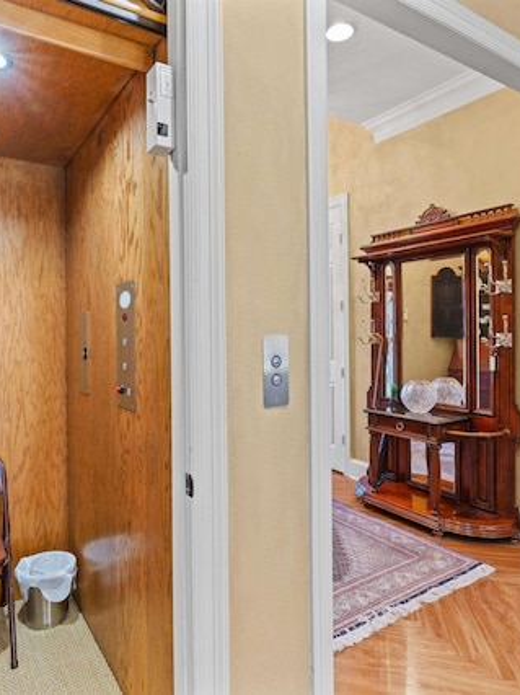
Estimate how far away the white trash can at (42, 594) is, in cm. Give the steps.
Endpoints: (45, 551), (45, 629)
Real size ≈ 34.5 cm
Apparent size = 629 − 551 = 78 px
Focal length ≈ 480 px
Depth = focal length × real size / apparent size = 480 × 34.5 / 78 = 212.3 cm
